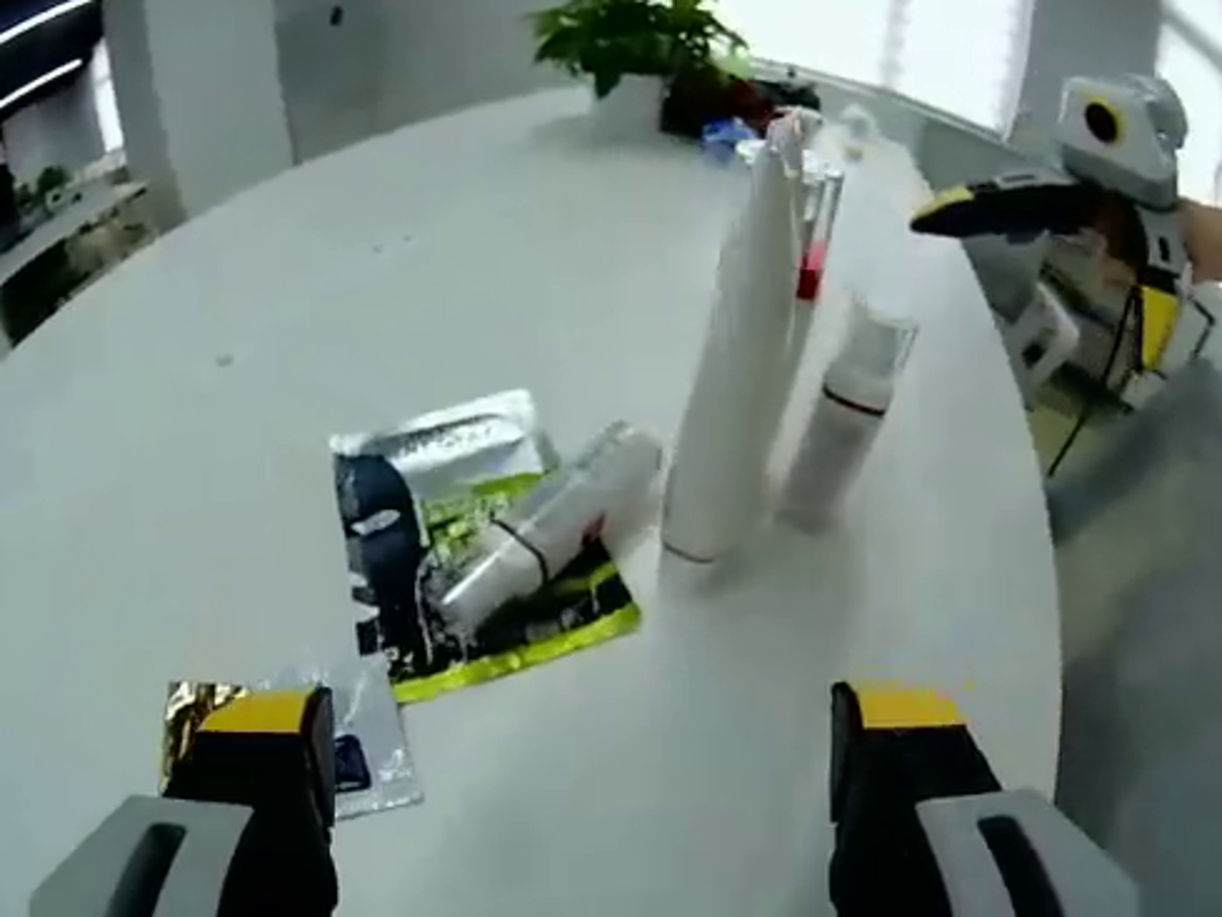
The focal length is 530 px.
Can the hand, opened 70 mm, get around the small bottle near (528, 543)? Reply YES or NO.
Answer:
YES.
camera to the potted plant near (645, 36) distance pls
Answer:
640 mm.
